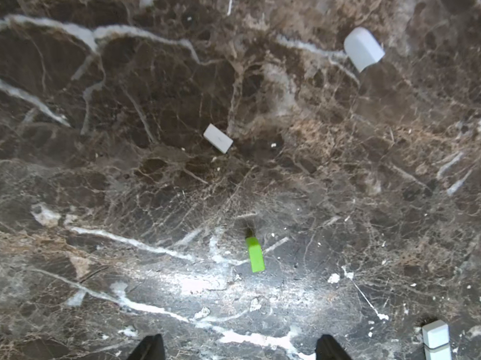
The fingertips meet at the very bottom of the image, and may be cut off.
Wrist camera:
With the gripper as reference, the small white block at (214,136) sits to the left.
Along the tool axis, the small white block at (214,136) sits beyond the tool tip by 3 inches.
